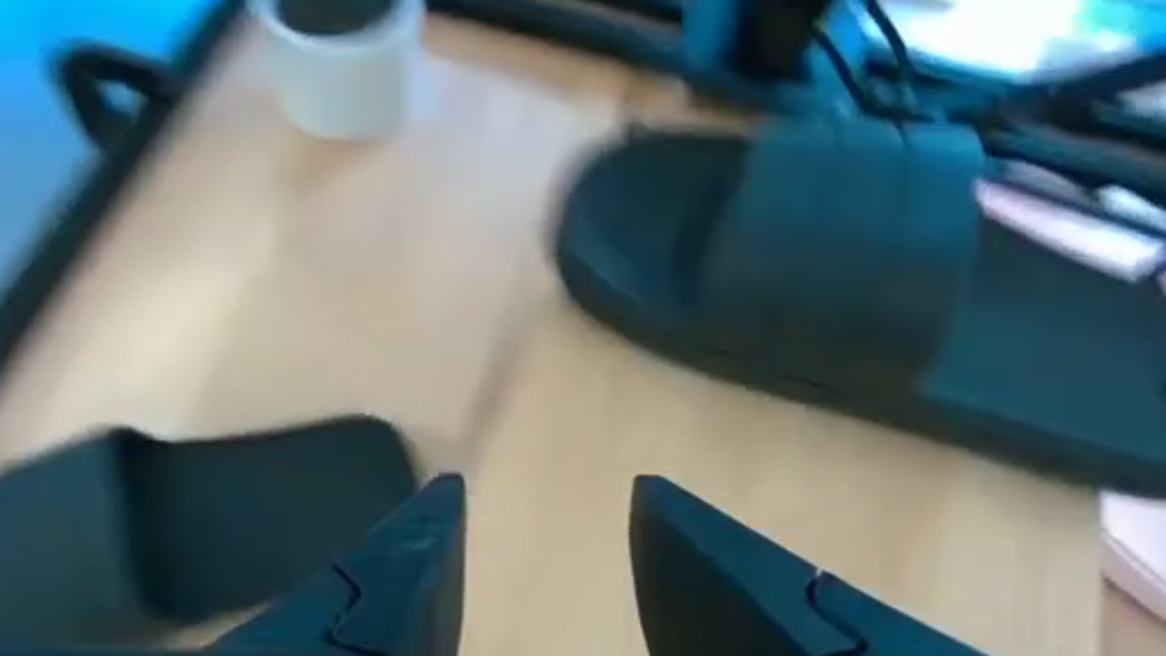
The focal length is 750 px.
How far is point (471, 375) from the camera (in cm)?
41.2
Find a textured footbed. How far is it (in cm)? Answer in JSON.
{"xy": [1063, 379], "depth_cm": 23.0}
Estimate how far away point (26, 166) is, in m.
1.60
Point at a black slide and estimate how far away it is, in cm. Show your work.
Pixel: (793, 258)
Endpoints: (867, 418), (952, 127)
Size in the image = sqrt((952 - 867)^2 + (418 - 127)^2) = 303 px
True size ≈ 10.2 cm
Depth = focal length * true size / size in the image = 750 * 10.2 / 303 = 25.2 cm
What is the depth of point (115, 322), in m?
0.41
